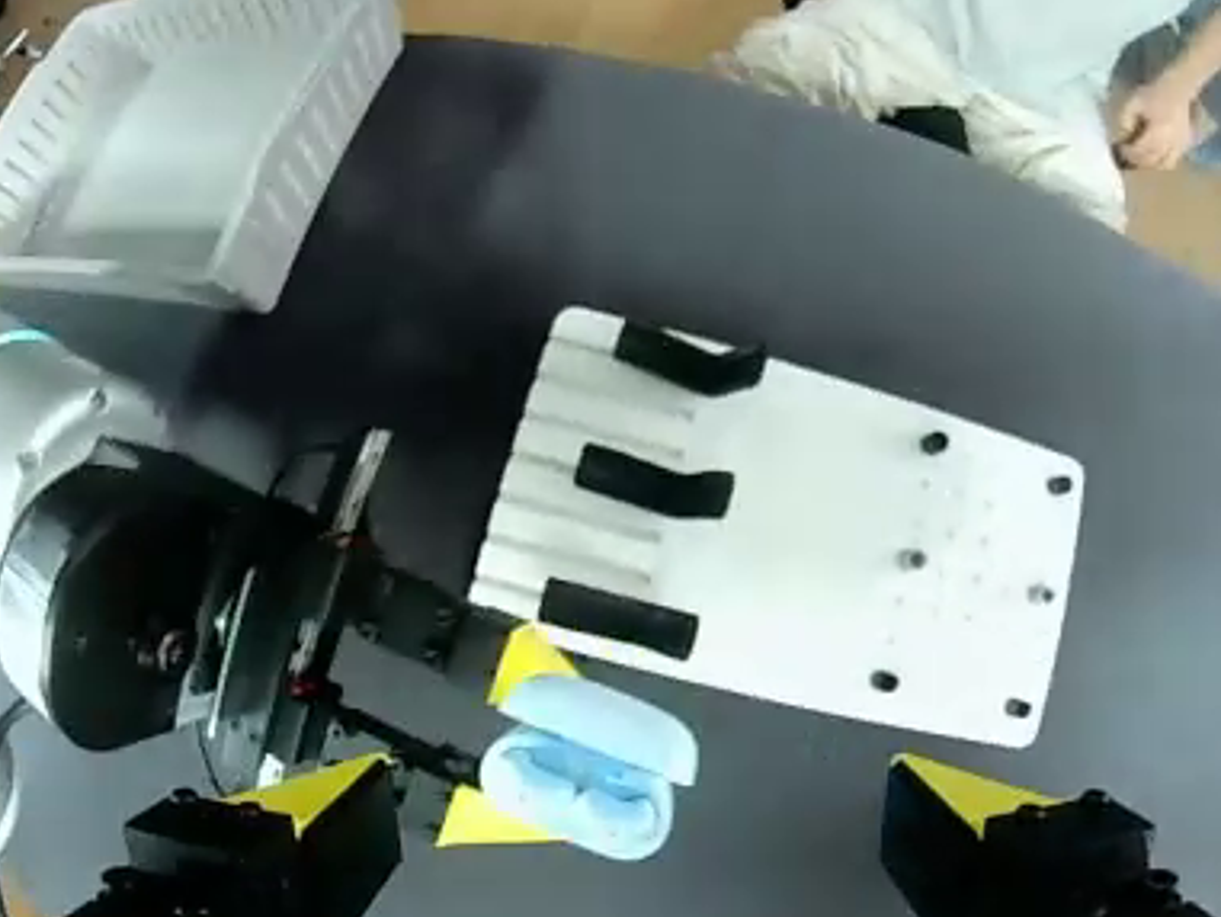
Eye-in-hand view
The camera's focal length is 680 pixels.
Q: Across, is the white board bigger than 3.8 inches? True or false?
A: True
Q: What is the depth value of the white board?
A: 12.4 inches
